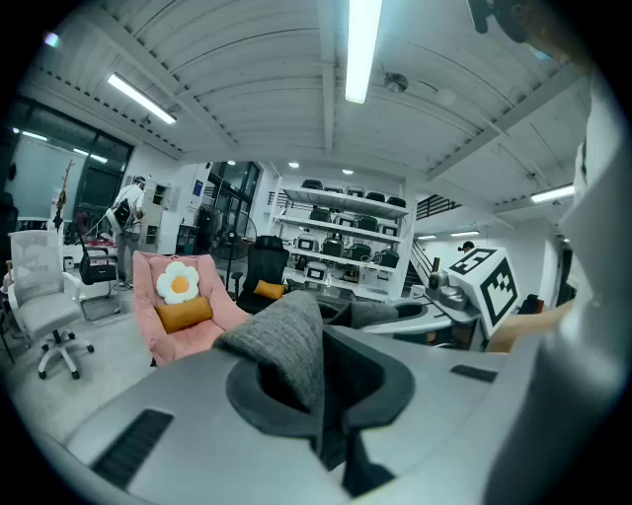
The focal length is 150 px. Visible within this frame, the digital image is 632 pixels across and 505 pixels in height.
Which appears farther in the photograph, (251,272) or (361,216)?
(361,216)

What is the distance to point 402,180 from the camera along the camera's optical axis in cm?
242.7

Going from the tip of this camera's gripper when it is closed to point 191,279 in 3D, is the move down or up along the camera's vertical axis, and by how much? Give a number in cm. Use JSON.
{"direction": "down", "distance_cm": 16.3}

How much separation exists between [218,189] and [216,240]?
6.348 feet

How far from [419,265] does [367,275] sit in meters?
4.26

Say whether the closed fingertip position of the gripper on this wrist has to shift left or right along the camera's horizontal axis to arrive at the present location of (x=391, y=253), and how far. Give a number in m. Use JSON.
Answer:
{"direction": "right", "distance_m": 1.065}

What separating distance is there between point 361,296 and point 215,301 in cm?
171.0

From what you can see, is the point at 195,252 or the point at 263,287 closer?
the point at 263,287

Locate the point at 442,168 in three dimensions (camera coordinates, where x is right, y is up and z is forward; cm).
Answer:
(206.9, 136.5, 180.1)

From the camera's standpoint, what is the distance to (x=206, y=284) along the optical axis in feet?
3.34

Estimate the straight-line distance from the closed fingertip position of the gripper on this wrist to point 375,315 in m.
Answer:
0.09

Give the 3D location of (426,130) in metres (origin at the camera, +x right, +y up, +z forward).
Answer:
(1.481, 1.632, 1.393)

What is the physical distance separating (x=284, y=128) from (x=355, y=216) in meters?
1.87

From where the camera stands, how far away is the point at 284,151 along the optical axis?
246.3cm

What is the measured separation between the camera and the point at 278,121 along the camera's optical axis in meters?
1.86

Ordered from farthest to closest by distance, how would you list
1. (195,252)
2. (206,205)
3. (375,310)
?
(206,205) > (195,252) > (375,310)

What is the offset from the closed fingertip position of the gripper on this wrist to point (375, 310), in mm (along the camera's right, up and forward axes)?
(65, -19, 58)

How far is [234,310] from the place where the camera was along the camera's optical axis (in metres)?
0.95

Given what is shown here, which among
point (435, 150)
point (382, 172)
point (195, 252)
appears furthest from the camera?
point (195, 252)

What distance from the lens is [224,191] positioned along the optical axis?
5.16 meters

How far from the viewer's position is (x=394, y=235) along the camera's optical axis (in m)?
2.08

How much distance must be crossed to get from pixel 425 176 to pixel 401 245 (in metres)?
1.52

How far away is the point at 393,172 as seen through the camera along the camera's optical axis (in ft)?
7.58

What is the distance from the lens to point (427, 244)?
535.9cm

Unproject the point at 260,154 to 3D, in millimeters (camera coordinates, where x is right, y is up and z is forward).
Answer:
(-1093, 1908, 2512)

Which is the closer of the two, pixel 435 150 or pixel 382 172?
pixel 435 150

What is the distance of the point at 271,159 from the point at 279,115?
946 millimetres
